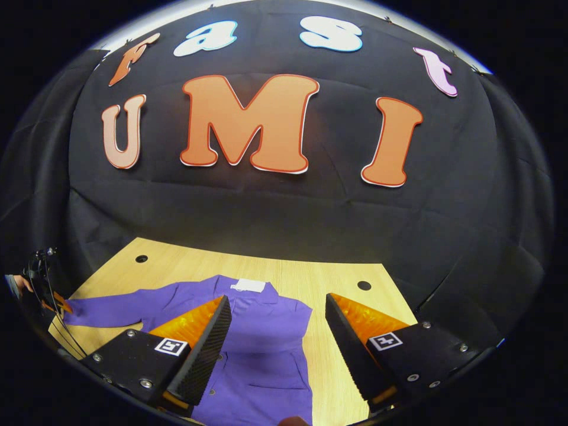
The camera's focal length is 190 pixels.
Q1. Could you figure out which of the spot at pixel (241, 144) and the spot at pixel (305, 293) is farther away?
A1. The spot at pixel (305, 293)

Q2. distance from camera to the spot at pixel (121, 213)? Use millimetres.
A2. Approximately 572 mm

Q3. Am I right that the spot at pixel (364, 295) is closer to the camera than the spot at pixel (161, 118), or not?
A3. No

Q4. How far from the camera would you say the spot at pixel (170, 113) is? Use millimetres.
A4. Approximately 391 mm

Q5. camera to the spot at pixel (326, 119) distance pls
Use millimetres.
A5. Approximately 404 mm

